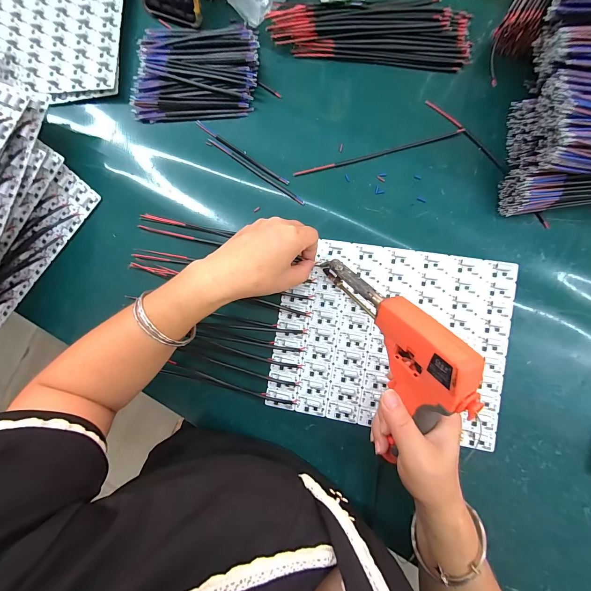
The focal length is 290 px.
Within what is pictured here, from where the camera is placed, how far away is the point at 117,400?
0.27m

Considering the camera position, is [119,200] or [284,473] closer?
[284,473]

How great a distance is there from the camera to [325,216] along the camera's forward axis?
0.34 m

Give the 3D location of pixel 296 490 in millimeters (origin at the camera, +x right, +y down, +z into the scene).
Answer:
(0, 137, 213)

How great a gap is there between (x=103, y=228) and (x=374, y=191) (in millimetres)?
338

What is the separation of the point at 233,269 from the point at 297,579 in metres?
0.21

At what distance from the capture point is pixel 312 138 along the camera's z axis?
0.35 meters

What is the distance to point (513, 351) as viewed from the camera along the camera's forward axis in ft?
1.03

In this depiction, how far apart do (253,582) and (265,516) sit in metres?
0.03

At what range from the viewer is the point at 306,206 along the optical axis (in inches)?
13.42

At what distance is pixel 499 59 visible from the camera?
320 millimetres

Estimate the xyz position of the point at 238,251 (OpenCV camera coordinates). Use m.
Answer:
(-0.052, -0.040, 0.263)

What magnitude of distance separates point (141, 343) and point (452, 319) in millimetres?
311

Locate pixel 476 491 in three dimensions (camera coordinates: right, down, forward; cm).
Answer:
(19.0, 20.5, 32.1)

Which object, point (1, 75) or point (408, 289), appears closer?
point (408, 289)

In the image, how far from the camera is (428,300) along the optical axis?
325mm

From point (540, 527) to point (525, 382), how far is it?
0.14m

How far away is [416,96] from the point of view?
0.34 m

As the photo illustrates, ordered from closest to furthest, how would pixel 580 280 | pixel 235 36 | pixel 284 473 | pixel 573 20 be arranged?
pixel 284 473 → pixel 573 20 → pixel 580 280 → pixel 235 36

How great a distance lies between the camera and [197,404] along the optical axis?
13.72 inches

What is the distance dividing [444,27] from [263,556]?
49.5 centimetres

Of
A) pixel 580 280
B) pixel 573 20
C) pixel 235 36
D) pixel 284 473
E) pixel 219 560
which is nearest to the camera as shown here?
pixel 219 560

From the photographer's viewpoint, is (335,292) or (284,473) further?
(335,292)
